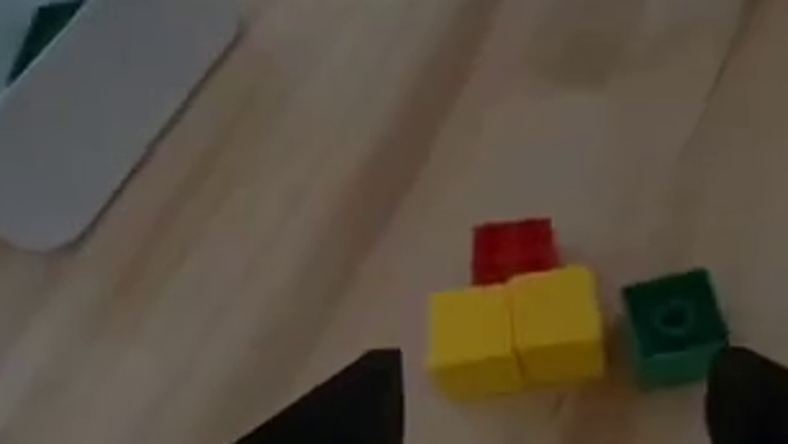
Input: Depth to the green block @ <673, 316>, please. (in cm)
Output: About 29.1 cm from the camera.
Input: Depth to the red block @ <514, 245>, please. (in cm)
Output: About 32.1 cm from the camera.
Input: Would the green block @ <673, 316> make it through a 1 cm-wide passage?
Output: Nope
